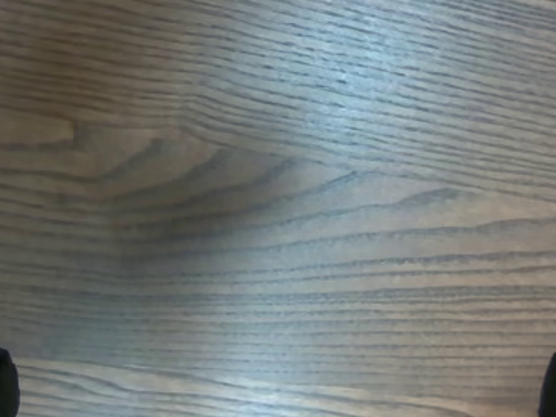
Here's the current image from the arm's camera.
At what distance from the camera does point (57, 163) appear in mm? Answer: 228 millimeters or so.
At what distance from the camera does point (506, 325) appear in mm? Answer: 279 millimeters or so.
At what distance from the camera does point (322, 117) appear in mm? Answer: 236 millimeters or so.
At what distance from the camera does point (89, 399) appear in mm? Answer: 263 millimeters or so.
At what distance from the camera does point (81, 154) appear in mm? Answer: 228 millimeters or so.
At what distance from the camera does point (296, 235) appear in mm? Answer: 251 millimeters or so.
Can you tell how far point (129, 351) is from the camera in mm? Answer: 258 millimeters.
